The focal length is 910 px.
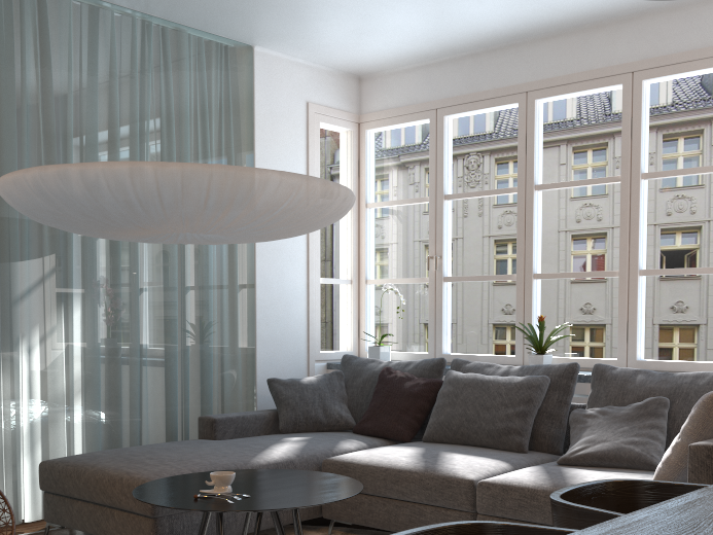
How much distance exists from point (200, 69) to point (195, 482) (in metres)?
2.89

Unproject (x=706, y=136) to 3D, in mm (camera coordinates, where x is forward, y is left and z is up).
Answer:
(58718, -22420, 8360)

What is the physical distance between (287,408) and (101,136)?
1.81 metres

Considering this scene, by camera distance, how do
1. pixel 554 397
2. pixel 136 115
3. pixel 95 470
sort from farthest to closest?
pixel 136 115, pixel 554 397, pixel 95 470

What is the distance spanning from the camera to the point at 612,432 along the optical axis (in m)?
4.06

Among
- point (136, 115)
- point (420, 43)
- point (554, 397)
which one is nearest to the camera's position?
point (554, 397)

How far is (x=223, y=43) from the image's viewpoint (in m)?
5.71

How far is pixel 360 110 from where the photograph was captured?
6548 mm

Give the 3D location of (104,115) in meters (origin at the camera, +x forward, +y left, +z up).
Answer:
(5.09, 1.34, 0.80)

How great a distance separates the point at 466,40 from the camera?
5.69m

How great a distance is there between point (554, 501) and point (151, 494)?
65.4 inches

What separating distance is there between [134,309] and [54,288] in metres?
0.48

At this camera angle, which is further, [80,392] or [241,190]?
[80,392]

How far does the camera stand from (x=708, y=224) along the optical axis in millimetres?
58229

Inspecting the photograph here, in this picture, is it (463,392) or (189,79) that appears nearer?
(463,392)

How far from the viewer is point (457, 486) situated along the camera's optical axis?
12.9ft

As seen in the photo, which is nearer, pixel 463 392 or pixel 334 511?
pixel 334 511

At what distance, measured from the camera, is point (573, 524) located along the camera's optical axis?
2.03m

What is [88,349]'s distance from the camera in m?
4.93

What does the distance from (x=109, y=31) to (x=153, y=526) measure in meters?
2.73

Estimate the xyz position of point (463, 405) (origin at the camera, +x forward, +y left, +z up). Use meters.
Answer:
(4.77, -0.57, -0.73)

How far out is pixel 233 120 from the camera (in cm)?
573

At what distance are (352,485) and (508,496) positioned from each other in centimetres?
76
